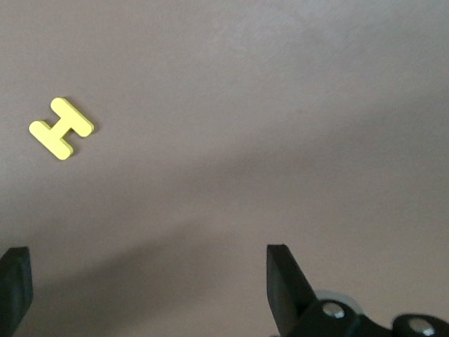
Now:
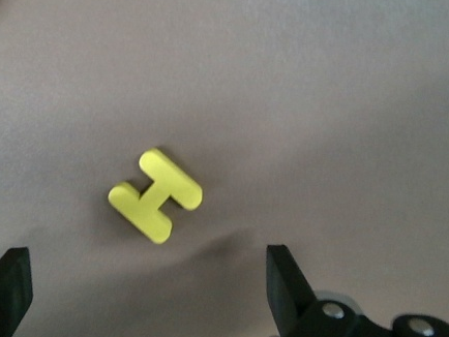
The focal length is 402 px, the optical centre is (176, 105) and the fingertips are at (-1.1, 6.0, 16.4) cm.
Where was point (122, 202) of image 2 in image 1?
[38, 132]
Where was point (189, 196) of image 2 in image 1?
[84, 128]
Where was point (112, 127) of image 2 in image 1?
[35, 83]
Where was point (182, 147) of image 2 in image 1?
[84, 98]
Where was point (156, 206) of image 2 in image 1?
[61, 135]
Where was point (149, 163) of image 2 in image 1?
[57, 105]
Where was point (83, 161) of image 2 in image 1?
[14, 105]
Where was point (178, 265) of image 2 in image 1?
[76, 177]
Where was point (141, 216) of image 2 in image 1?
[50, 142]
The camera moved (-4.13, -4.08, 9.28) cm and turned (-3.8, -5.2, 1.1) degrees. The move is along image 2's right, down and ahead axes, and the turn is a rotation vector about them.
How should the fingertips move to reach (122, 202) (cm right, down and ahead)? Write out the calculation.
Same point in image 1: (38, 132)
Lens distortion: small
Corrected for the turn = (38, 132) rotated by (3.8, 5.2, -1.1) degrees = (78, 107)
Parallax in y = 107 - 202 = -95 px
Pixels from centre = 107 - 105 = 2 px
Depth = (focal length * move down - pixels from centre * move ahead) / parallax = (402 * (-4.08) - 2 * 9.28) / (-95) = (-1640.16 - 18.56) / (-95) = -1658.72 / (-95) = 17.5 cm
Right of the camera = (x - centre x) * depth / focal length = (122 - 176) * 17.5 / 402 = -2.4 cm
Down from the camera = (y - centre y) * depth / focal length = (202 - 105) * 17.5 / 402 = 4.2 cm
Offset = (right, down, depth) - fingertips = (-2.4, 4.2, 17.5) - (-1.1, 6.0, 16.4) = (-1.3, -1.8, 1.1) cm
Would the fingertips close on that exact spot? maybe
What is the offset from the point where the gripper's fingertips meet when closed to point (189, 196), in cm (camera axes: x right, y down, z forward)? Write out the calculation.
Same point in image 1: (84, 128)
Lens distortion: small
Corrected for the turn = (84, 128) rotated by (3.8, 5.2, -1.1) degrees = (122, 103)
Parallax in y = 103 - 196 = -93 px
Pixels from centre = 103 - 105 = -2 px
Depth = (focal length * move down - pixels from centre * move ahead) / parallax = (402 * (-4.08) - (-2) * 9.28) / (-93) = (-1640.16 - (-18.56)) / (-93) = -1621.6 / (-93) = 17.4 cm
Right of the camera = (x - centre x) * depth / focal length = (189 - 176) * 17.4 / 402 = 0.6 cm
Down from the camera = (y - centre y) * depth / focal length = (196 - 105) * 17.4 / 402 = 3.9 cm
Offset = (right, down, depth) - fingertips = (0.6, 3.9, 17.4) - (-1.1, 6.0, 16.4) = (1.7, -2.1, 1.0) cm
Would the fingertips close on that exact spot? no
